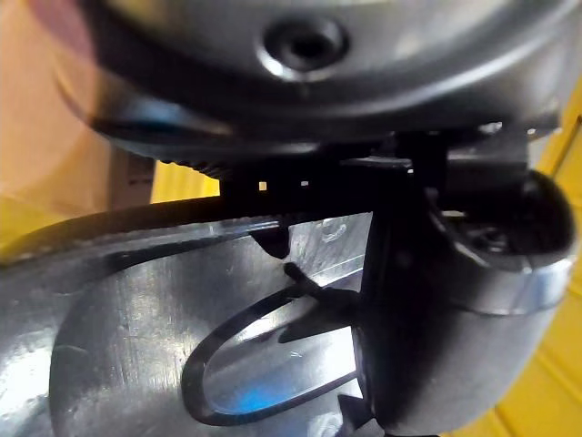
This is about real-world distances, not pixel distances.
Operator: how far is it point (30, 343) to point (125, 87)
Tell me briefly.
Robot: It comes to 2.7 inches.
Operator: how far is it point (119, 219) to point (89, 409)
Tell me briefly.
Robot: It comes to 2.6 inches.
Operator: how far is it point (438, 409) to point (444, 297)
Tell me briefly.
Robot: It comes to 1.3 inches.
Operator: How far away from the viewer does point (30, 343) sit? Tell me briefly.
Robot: 2.7 inches or so.
